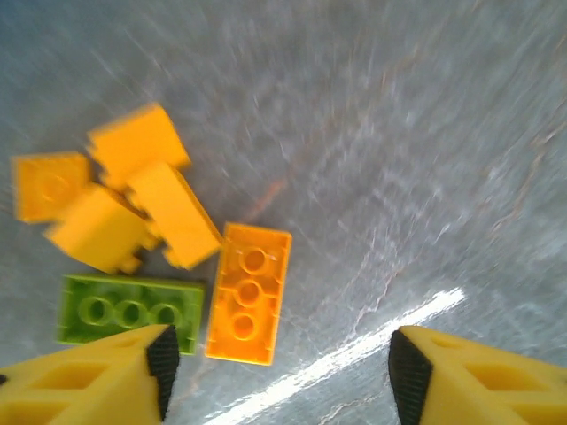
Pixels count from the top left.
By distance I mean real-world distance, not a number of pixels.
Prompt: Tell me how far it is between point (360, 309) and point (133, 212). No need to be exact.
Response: 128 millimetres

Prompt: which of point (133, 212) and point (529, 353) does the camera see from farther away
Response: point (529, 353)

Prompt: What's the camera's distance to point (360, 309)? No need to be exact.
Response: 193 millimetres

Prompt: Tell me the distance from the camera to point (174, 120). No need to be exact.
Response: 191 millimetres

